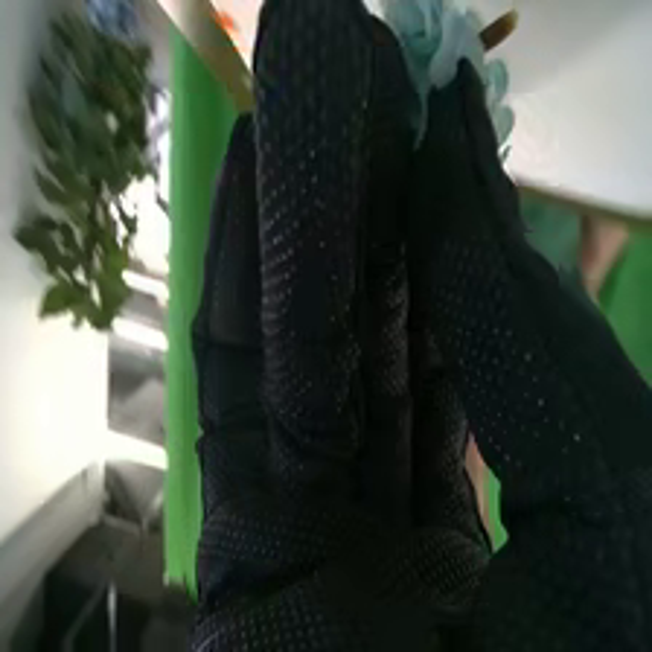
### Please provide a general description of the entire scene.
Black, glove-like forms with a pattern of small pale dots fill the centre and right of the view. Behind them are bright green surfaces and a pale blue-green object with a petal-like look. On the left, leafy greenery appears beside a pale wall, with bright light and dark furniture-like shapes in the background.

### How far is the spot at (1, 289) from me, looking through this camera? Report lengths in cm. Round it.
228

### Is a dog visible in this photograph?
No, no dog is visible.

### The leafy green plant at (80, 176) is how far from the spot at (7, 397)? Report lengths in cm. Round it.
103

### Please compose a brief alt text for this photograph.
Black dotted glove-like fingers in front of a bright green backdrop, with leafy greenery to the left.

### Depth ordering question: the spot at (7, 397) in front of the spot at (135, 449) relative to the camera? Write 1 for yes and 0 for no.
1

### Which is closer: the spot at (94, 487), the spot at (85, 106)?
spot at (85, 106)

